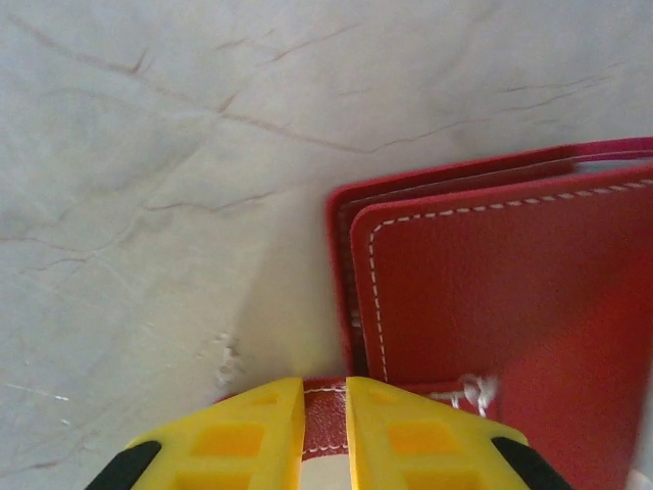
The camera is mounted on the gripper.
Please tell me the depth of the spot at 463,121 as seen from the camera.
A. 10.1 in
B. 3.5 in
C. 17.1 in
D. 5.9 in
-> B. 3.5 in
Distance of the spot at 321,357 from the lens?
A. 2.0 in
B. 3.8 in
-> B. 3.8 in
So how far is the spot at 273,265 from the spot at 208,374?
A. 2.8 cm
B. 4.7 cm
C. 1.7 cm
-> A. 2.8 cm
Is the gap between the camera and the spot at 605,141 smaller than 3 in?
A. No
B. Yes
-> A. No
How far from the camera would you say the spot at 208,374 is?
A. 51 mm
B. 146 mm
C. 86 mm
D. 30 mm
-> C. 86 mm
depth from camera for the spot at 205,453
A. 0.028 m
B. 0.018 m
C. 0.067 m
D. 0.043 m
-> C. 0.067 m
